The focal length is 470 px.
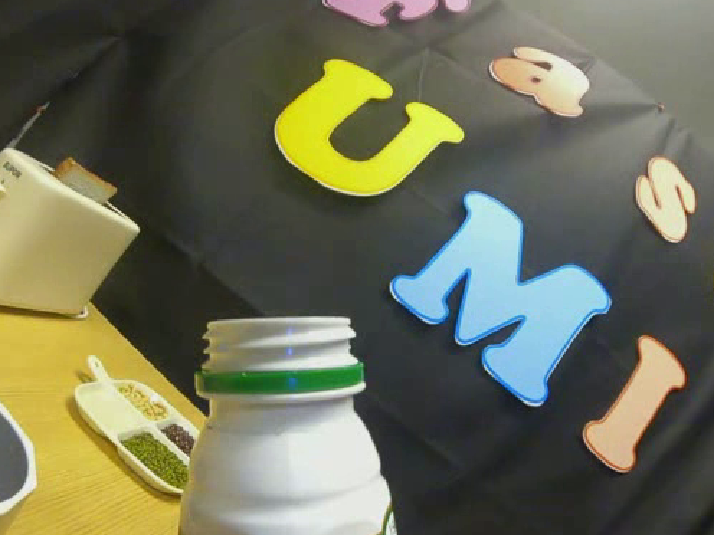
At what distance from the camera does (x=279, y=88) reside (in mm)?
915

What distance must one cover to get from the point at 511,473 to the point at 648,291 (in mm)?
500

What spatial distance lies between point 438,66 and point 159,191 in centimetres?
66.3

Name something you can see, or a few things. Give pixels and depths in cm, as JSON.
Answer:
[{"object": "cream toaster", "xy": [36, 233], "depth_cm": 41.7}, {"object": "small white divided dish", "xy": [137, 420], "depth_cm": 39.3}]

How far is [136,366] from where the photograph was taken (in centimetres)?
58.9

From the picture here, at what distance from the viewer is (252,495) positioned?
0.269ft

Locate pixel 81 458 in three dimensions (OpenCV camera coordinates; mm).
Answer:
(-220, 166, 299)

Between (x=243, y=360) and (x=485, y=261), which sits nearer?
(x=243, y=360)

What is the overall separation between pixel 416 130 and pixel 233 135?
35.1cm

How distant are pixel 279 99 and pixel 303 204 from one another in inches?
11.16

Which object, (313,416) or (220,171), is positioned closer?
(313,416)

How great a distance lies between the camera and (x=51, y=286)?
48.2 centimetres

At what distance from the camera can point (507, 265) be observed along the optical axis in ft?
2.698

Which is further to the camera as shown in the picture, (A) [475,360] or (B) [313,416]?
(A) [475,360]

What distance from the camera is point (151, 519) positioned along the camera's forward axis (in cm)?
28.2

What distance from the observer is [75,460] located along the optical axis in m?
0.288

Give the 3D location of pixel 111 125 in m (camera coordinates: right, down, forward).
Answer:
(-0.500, -0.377, 0.877)

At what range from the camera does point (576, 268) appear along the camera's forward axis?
2.728 feet
